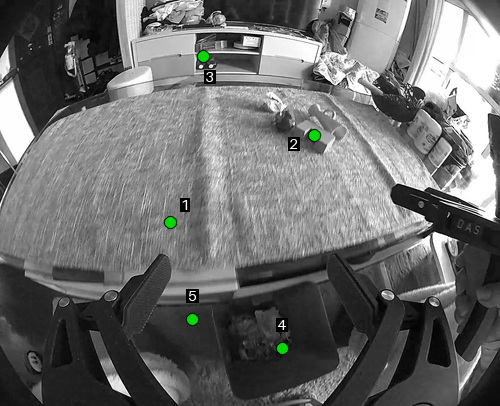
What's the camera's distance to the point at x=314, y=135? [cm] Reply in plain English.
The depth at the point at x=314, y=135 is 28.6 centimeters.
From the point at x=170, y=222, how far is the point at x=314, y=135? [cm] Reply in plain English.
A string stretched from the point at x=170, y=222 to the point at x=314, y=135 would measure 24.7 centimeters.
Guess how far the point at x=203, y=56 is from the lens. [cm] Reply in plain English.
The camera sees the point at x=203, y=56 at a depth of 119.7 centimeters.
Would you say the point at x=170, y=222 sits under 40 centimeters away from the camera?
Yes.
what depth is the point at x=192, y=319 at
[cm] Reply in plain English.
Looking through the camera, the point at x=192, y=319 is about 43.5 centimeters away.
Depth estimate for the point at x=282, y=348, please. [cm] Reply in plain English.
The point at x=282, y=348 sits 39.1 centimeters from the camera.
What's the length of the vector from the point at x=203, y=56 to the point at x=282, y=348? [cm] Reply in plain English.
Taking depth into account, the point at x=203, y=56 and the point at x=282, y=348 are 181.0 centimeters apart.
